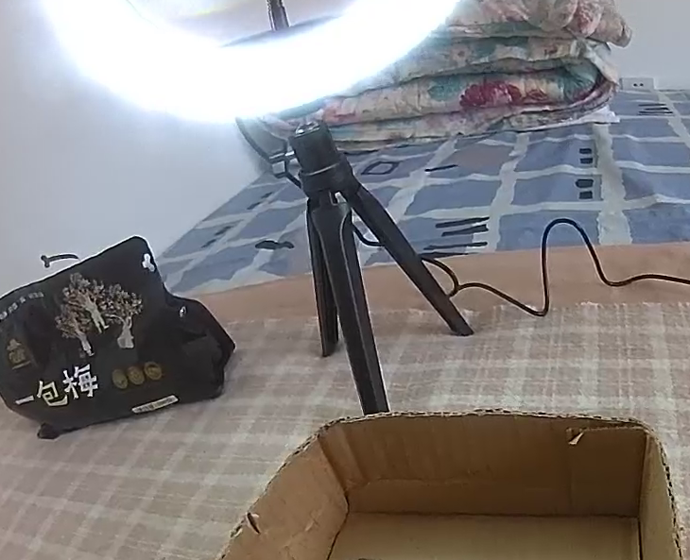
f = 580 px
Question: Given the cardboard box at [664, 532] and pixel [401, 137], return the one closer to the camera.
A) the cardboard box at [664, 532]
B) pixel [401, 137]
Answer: A

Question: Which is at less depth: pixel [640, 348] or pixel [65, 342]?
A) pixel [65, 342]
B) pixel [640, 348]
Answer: B

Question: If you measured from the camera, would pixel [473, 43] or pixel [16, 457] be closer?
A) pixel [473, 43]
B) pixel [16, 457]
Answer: B

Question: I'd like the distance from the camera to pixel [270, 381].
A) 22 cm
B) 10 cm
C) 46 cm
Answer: C

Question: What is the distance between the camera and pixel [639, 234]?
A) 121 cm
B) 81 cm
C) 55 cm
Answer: C

